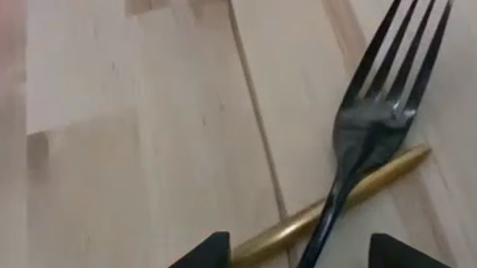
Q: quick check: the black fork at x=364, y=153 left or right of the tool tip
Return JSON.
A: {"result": "right"}
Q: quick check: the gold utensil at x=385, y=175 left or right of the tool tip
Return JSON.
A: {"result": "right"}
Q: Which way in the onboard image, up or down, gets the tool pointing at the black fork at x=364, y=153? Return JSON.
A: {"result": "up"}
